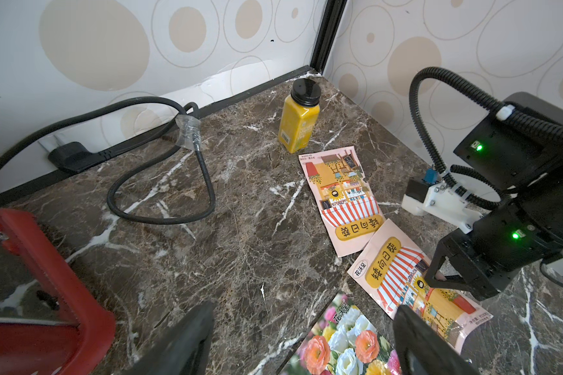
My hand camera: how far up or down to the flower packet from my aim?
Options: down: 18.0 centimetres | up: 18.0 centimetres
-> down: 18.0 centimetres
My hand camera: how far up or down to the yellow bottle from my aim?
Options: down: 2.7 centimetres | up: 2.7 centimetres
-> up: 2.7 centimetres
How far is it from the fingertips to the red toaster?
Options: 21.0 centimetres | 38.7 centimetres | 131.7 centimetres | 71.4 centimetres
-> 21.0 centimetres
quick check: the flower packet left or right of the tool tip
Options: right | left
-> right
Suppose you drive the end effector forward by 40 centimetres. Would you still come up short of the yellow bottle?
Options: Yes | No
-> No
